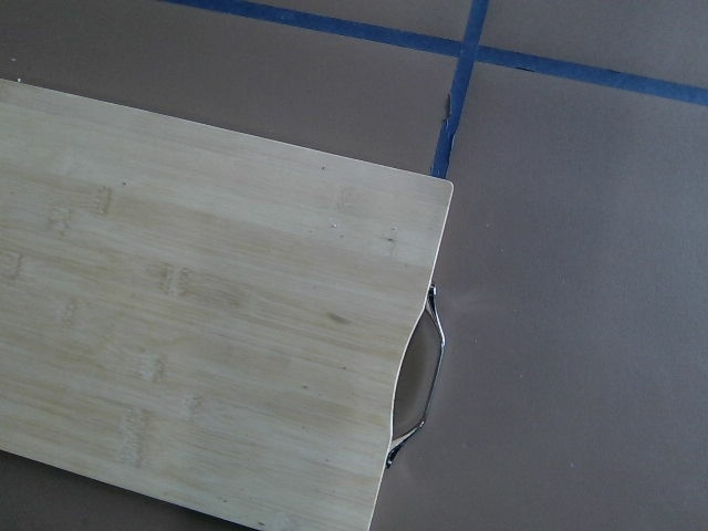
depth of point (645, 263): 13 in
depth of point (551, 472): 13 in
depth of point (180, 204): 13 in
depth of point (533, 295): 13 in
depth of point (298, 451): 13 in
depth of point (172, 95): 14 in
camera-to-point (564, 503) distance: 13 in
